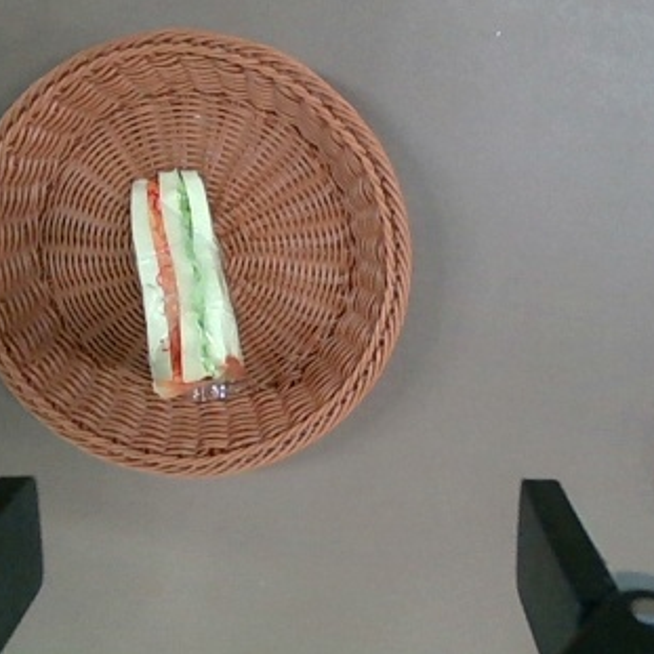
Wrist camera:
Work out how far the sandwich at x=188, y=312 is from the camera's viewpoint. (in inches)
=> 19.3 in.
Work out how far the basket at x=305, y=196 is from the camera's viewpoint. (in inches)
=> 22.3 in.
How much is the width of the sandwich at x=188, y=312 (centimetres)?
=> 5.1 cm.
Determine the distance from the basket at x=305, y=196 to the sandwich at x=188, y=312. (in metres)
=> 0.125 m.
